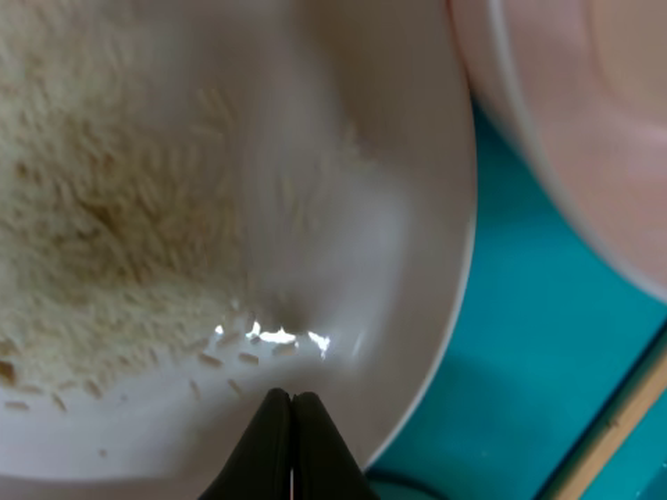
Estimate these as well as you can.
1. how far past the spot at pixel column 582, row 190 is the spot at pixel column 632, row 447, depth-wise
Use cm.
4.2
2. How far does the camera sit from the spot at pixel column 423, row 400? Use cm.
13.1
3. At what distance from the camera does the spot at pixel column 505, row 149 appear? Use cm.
10.4
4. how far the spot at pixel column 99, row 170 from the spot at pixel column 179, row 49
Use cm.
3.0
